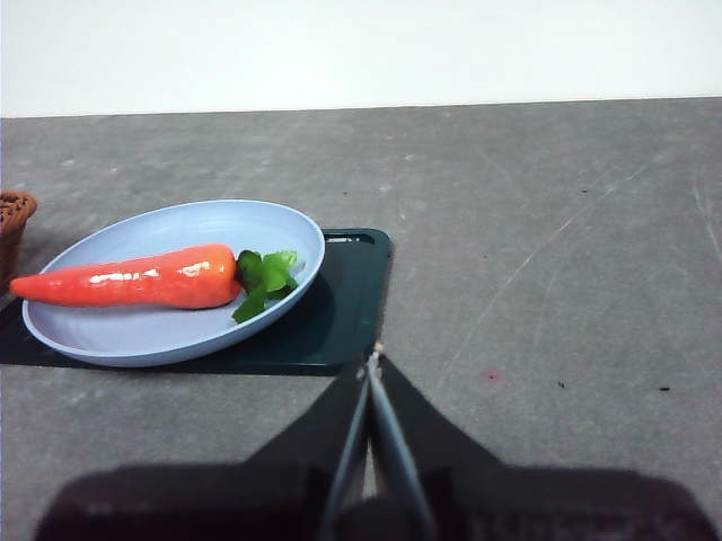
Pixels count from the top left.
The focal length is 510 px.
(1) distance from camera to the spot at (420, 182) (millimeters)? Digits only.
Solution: 519
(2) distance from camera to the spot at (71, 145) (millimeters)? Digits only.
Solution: 698
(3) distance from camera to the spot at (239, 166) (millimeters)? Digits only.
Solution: 593
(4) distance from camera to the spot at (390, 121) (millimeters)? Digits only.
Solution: 696
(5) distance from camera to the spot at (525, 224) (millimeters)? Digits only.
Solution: 429
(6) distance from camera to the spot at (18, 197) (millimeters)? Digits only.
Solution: 397
